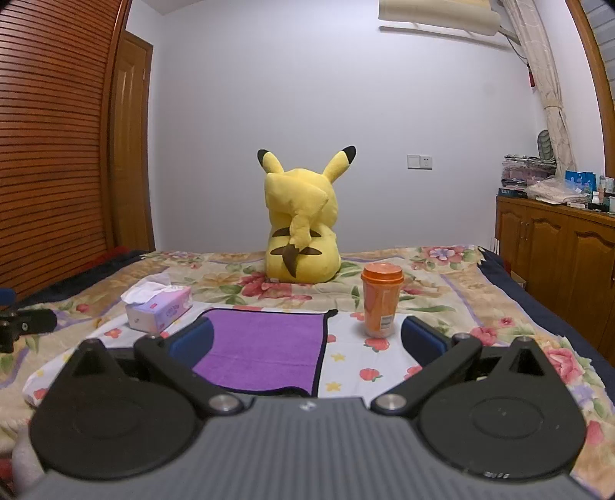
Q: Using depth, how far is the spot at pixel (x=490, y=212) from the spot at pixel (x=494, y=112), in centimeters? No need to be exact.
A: 73 cm
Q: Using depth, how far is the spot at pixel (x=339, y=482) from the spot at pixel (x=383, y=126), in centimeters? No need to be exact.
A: 192 cm
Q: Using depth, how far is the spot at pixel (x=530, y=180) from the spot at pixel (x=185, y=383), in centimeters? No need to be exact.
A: 191 cm
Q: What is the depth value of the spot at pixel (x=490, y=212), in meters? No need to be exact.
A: 1.71 m
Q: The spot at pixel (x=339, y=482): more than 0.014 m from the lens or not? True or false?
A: true
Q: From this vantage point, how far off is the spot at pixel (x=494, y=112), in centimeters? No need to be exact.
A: 152 cm
